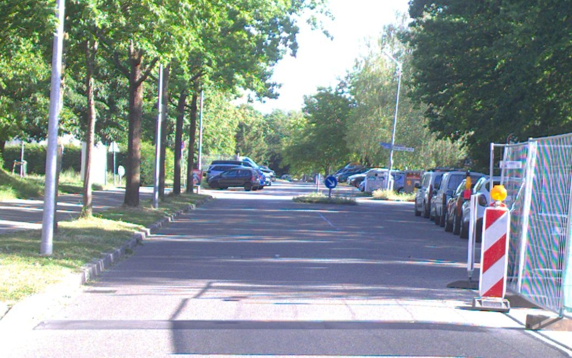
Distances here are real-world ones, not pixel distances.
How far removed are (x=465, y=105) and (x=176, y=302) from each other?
5903cm

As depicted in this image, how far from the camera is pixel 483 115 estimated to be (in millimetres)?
70167

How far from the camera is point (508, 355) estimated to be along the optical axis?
15891 mm

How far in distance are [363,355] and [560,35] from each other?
3078 cm

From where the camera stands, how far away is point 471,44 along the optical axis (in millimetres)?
65869

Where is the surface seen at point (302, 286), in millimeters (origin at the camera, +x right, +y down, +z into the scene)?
(230, 1431, 25015)

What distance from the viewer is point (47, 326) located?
1835 cm

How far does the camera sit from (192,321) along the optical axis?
19042mm

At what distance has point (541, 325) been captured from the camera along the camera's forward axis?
63.0 feet

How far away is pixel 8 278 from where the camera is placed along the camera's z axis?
72.7ft

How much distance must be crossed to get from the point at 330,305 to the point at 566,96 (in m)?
28.7

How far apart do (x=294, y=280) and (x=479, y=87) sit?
137ft

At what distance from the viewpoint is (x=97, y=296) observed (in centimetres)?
2264

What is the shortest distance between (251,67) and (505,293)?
190 ft

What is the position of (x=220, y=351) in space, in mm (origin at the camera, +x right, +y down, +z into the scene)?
(-559, 1451, 15828)

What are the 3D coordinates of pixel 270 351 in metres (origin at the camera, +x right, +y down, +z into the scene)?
(-0.13, 1.46, 15.89)

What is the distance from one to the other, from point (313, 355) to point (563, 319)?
389cm

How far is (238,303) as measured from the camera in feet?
70.9
